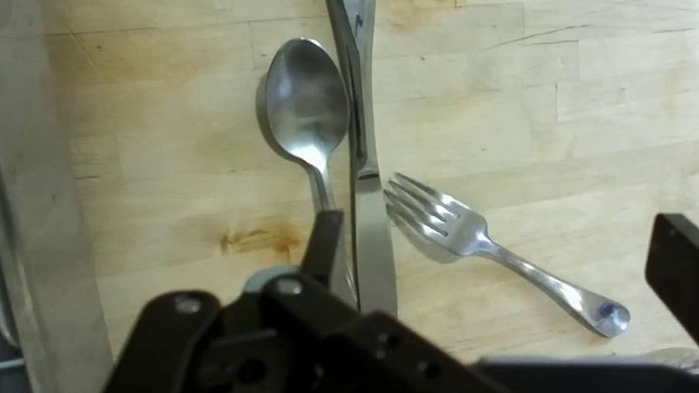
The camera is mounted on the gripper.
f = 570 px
Query: Can you tell how far point x=406, y=30 is from the camera?
Result: Roughly 29.7 cm from the viewpoint.
Query: Give me the depth of point x=102, y=108.
Result: That's 27.5 cm.
Query: From the camera, how far is point x=352, y=165?
Result: About 30.7 cm from the camera.
Query: Farther one, point x=390, y=73 or point x=49, y=141?
Result: It's point x=390, y=73.
Query: How long would a straight line from the smooth metal spoon @ x=306, y=100 to point x=352, y=165 be?
Result: Looks like 4.6 cm.
Query: the camera and the smooth metal spoon @ x=306, y=100 more than 20 cm apart?
Result: yep
